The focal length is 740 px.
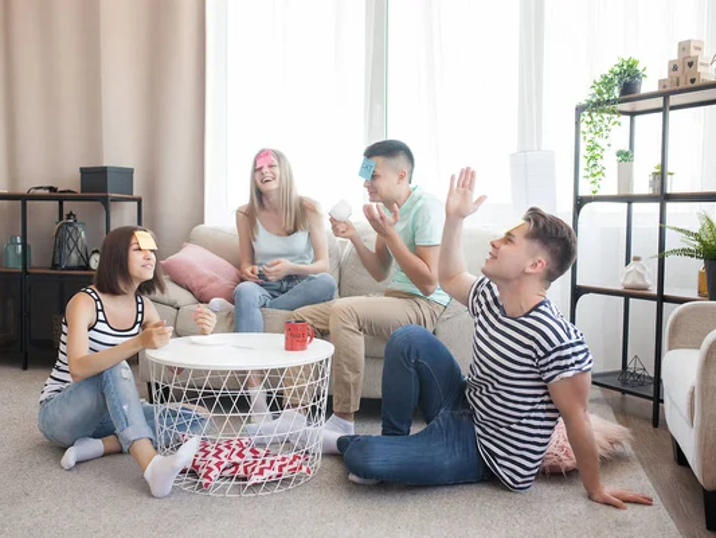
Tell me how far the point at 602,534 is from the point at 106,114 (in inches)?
136

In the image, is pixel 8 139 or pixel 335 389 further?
pixel 8 139

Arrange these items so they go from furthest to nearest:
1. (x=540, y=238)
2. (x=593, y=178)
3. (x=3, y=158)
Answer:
(x=3, y=158) → (x=593, y=178) → (x=540, y=238)

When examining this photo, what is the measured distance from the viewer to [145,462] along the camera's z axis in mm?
2056

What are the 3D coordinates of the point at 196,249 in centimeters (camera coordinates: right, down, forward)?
(-74, -9, 340)

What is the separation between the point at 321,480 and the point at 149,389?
3.71 feet

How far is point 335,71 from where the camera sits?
3.93 meters

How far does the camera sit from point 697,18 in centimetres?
341

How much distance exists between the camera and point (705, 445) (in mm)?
1822

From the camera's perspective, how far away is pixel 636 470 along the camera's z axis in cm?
232

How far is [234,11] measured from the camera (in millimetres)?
4053

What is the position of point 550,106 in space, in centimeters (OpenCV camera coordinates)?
(94, -80, 363)

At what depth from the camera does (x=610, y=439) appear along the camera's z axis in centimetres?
245

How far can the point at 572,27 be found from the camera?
3.58 meters

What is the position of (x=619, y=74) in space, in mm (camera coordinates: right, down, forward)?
(1105, -819, 3122)

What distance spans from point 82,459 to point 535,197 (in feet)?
6.87

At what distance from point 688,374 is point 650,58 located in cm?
198

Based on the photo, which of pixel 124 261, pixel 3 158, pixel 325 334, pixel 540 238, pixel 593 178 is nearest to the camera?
pixel 540 238

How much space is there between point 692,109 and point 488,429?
2.22m

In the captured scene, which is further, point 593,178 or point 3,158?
point 3,158

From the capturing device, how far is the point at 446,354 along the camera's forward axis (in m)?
2.15

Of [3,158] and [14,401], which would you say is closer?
[14,401]

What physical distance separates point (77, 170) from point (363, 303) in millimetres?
2424
